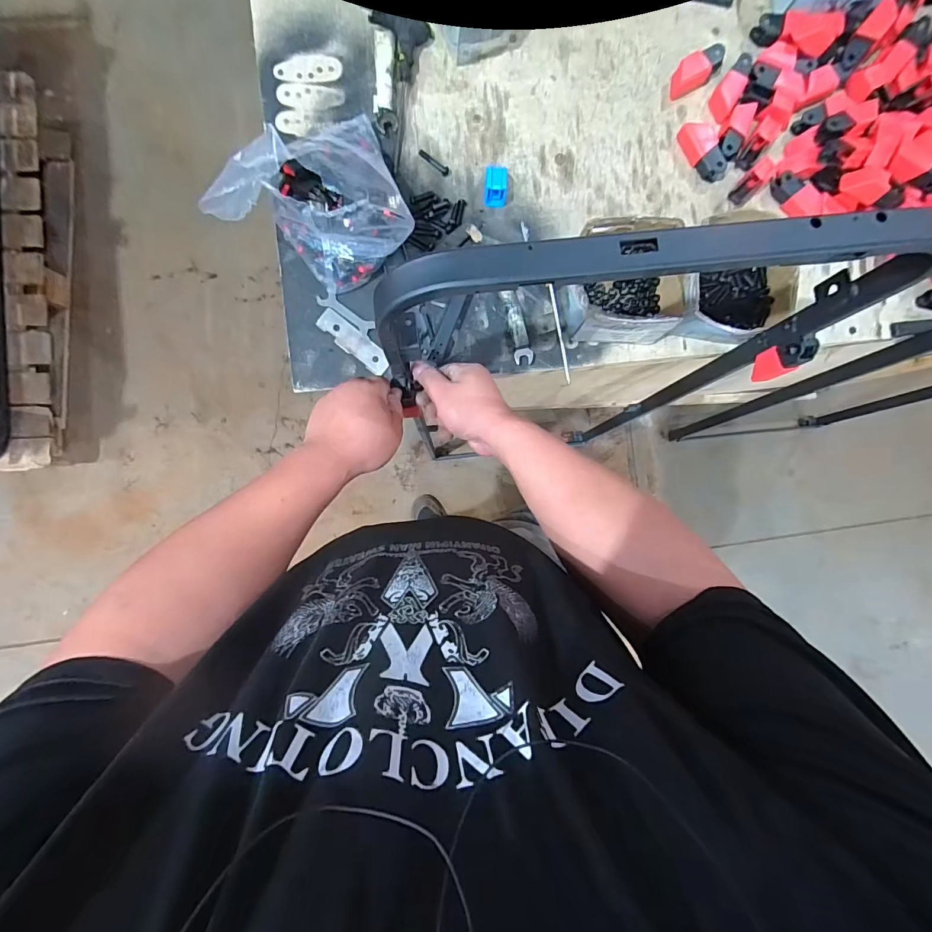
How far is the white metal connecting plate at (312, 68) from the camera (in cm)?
61.6
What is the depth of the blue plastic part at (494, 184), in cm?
61.6
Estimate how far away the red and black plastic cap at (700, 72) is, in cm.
63.6
